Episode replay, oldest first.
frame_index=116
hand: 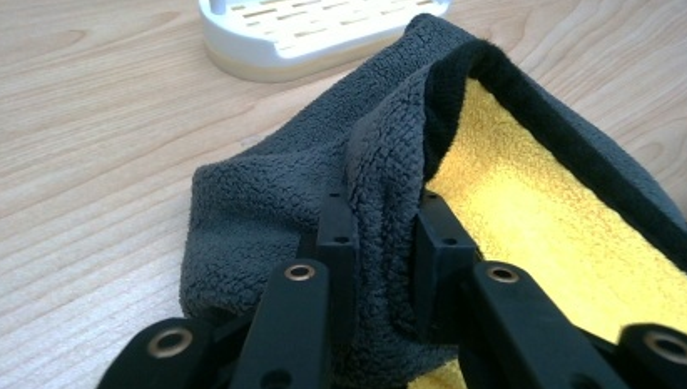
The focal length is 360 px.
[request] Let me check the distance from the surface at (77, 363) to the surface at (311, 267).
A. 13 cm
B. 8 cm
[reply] B
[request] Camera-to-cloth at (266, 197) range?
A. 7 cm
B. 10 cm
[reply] B
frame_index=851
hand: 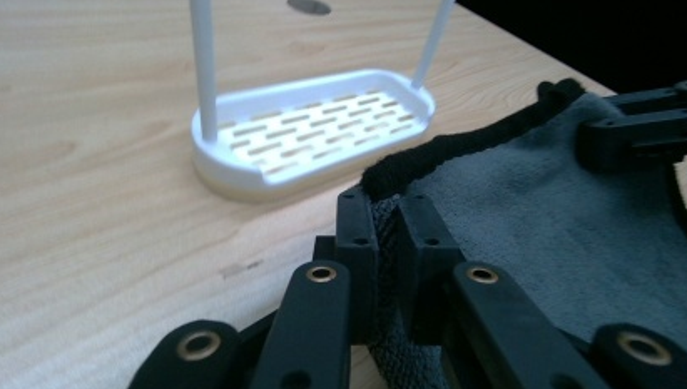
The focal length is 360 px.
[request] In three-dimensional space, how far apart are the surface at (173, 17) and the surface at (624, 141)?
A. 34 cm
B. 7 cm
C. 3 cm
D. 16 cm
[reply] A
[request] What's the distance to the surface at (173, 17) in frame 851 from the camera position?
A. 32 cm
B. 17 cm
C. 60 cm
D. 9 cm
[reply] A
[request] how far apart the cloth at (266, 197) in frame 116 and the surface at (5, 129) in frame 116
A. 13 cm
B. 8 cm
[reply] A
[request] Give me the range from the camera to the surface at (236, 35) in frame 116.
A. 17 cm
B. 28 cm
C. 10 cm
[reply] A
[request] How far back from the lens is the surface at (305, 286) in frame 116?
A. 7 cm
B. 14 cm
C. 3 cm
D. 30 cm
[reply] A
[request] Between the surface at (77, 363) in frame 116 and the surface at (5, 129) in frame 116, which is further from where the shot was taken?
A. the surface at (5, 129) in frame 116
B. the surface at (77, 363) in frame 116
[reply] A
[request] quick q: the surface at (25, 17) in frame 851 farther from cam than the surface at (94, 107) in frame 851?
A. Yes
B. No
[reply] A
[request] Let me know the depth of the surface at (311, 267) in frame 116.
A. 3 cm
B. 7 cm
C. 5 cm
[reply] B
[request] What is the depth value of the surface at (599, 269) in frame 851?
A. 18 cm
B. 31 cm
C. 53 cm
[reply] A
